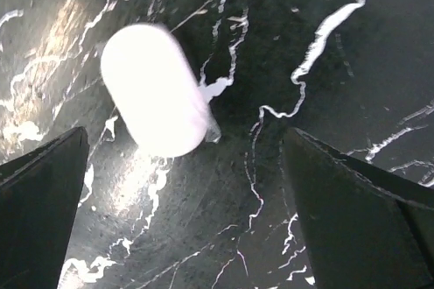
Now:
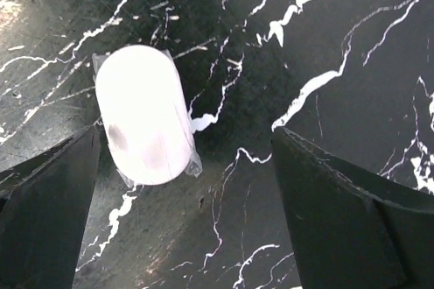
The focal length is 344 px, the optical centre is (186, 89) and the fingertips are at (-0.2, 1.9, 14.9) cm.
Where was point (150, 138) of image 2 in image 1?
[164, 115]
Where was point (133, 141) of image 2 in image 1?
[148, 121]
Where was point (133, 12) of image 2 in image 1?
out of view
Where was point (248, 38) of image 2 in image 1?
out of view
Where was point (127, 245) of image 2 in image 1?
[170, 216]
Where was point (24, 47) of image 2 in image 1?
[36, 52]
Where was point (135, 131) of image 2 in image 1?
[148, 111]
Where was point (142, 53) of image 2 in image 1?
[136, 33]
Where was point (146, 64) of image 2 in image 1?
[143, 43]
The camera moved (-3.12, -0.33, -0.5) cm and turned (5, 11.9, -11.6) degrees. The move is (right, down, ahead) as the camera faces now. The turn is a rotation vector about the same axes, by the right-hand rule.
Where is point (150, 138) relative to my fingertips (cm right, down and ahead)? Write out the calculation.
In image 1: (164, 115)
Lens distortion: small
With the camera's turn undone = (164, 115) rotated by (-5, -11.9, 11.6) degrees = (82, 134)
Parallax in x = 82 - 150 = -68 px
Pixels from centre = 82 - 186 = -104 px
Depth = (focal length × move right - pixels from centre × move ahead) / parallax = (344 × (-3.12) - (-104) × (-0.5)) / (-68) = (-1073.28 - 52) / (-68) = -1125.28 / (-68) = 16.5 cm
Right of the camera = (x - centre x) × depth / focal length = (150 - 186) × 16.5 / 344 = -1.7 cm
Down from the camera = (y - centre y) × depth / focal length = (138 - 89) × 16.5 / 344 = 2.4 cm
Offset = (right, down, depth) - fingertips = (-1.7, 2.4, 16.5) - (-0.2, 1.9, 14.9) = (-1.5, 0.5, 1.6) cm
Between the fingers? maybe
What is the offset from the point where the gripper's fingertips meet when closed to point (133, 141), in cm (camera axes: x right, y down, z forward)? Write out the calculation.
In image 1: (148, 121)
Lens distortion: small
With the camera's turn undone = (148, 121) rotated by (-5, -11.9, 11.6) degrees = (63, 137)
Parallax in x = 63 - 133 = -70 px
Pixels from centre = 63 - 186 = -123 px
Depth = (focal length × move right - pixels from centre × move ahead) / parallax = (344 × (-3.12) - (-123) × (-0.5)) / (-70) = (-1073.28 - 61.5) / (-70) = -1134.78 / (-70) = 16.2 cm
Right of the camera = (x - centre x) × depth / focal length = (133 - 186) × 16.2 / 344 = -2.5 cm
Down from the camera = (y - centre y) × depth / focal length = (141 - 89) × 16.2 / 344 = 2.4 cm
Offset = (right, down, depth) - fingertips = (-2.5, 2.4, 16.2) - (-0.2, 1.9, 14.9) = (-2.3, 0.5, 1.3) cm
Between the fingers? maybe
